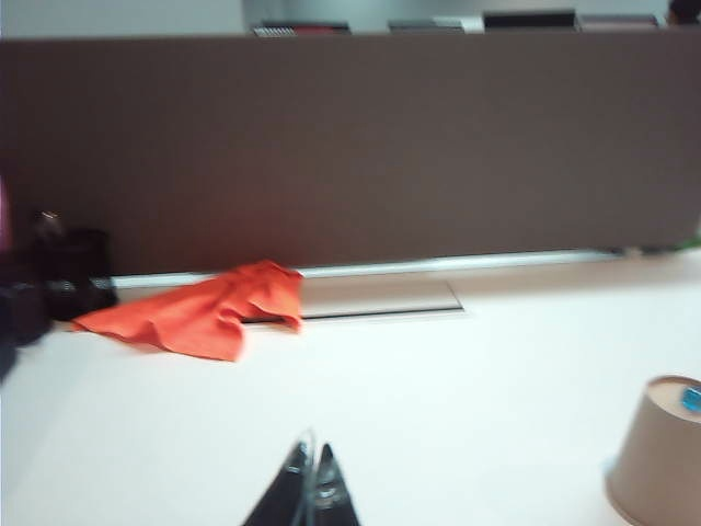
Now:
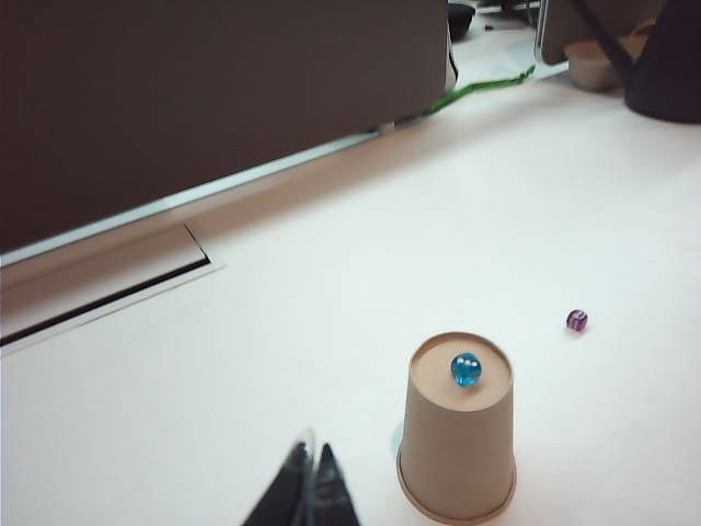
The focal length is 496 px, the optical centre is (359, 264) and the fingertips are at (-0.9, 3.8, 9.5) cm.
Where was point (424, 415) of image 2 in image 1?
[654, 424]
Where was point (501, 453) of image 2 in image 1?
out of view
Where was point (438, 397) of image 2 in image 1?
[673, 410]
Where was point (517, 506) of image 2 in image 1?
out of view
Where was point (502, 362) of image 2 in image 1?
out of view
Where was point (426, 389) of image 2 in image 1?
[662, 404]
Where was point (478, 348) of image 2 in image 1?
out of view
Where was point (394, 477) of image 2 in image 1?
[604, 493]
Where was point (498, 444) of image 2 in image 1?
out of view
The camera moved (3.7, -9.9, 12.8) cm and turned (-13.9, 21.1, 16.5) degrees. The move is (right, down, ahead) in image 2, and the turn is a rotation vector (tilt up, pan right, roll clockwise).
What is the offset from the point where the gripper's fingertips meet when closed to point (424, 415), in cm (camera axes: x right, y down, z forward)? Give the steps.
Match in image 1: (654, 424)
Lens distortion: small
With the camera's turn undone = (654, 424) rotated by (13.9, -21.1, -16.5) degrees = (451, 235)
Parallax in y = 235 − 415 = -180 px
Pixels from centre = 235 − 264 = -29 px
Depth = (focal length × move down − pixels from centre × move ahead) ÷ parallax = (496 × (-9.9) − (-29) × 12.8) ÷ (-180) = (-4910.4 − (-371.2)) ÷ (-180) = -4539.2 ÷ (-180) = 25.2 cm
Right of the camera = (x − centre x) × depth ÷ focal length = (424 − 359) × 25.2 ÷ 496 = 3.3 cm
Down from the camera = (y − centre y) × depth ÷ focal length = (415 − 264) × 25.2 ÷ 496 = 7.7 cm
From the fingertips = (right, down, depth) − fingertips = (3.3, 7.7, 25.2) − (-0.9, 3.8, 9.5) = (4.2, 3.9, 15.7) cm
Would closing now pinch that exact spot? no
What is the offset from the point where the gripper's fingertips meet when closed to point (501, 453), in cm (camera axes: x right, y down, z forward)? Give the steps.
Match in image 1: out of view, so can't triangulate
Depth ≈ 26.9 cm
Right of the camera = (x − centre x) × depth ÷ focal length = (501 − 359) × 26.9 ÷ 496 = 7.7 cm
Down from the camera = (y − centre y) × depth ÷ focal length = (453 − 264) × 26.9 ÷ 496 = 10.3 cm
From the fingertips = (right, down, depth) − fingertips = (7.7, 10.3, 26.9) − (-0.9, 3.8, 9.5) = (8.6, 6.5, 17.4) cm
Would closing now pinch that exact spot? no
